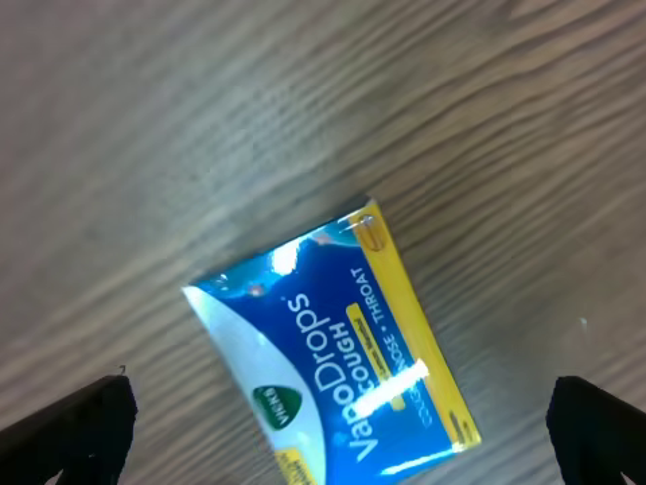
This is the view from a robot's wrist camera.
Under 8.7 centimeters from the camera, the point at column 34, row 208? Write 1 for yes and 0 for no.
0
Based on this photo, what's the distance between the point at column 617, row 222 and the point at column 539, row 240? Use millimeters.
approximately 37 millimeters
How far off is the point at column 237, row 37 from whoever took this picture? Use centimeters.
approximately 18.2 centimeters
